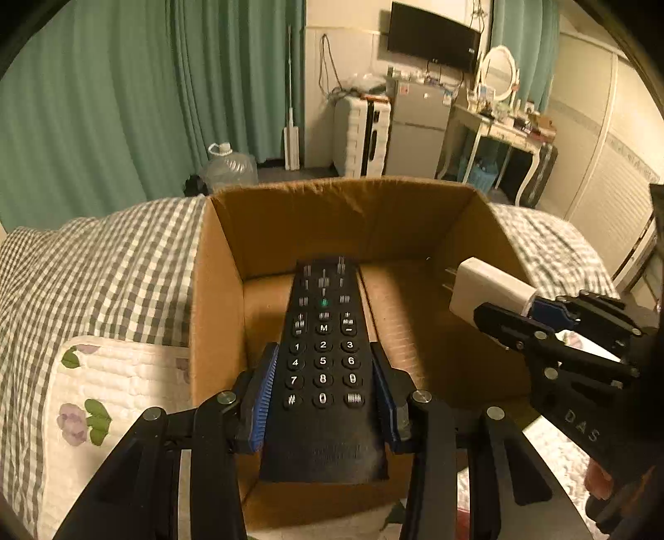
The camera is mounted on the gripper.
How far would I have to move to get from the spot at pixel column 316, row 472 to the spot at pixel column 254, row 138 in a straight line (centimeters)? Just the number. 210.9
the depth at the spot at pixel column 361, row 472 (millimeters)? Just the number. 66
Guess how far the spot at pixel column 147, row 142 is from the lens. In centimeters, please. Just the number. 102.9
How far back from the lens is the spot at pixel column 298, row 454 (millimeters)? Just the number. 74
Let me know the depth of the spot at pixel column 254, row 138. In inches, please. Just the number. 67.7
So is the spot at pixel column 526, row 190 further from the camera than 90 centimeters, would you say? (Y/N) Y
